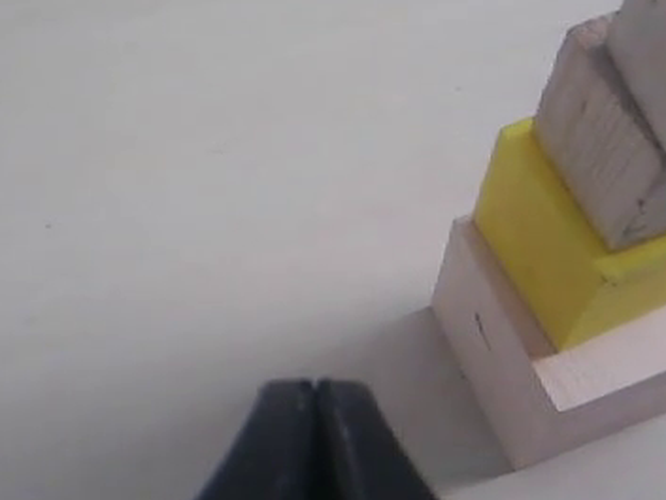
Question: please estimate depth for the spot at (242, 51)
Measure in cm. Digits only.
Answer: 49.2

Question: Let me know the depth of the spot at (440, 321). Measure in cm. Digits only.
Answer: 41.6

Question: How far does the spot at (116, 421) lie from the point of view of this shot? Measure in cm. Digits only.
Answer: 39.3

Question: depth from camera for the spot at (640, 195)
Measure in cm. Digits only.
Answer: 25.5

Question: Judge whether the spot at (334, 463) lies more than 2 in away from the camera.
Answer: yes

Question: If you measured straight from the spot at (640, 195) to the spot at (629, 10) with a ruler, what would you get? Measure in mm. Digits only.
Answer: 50

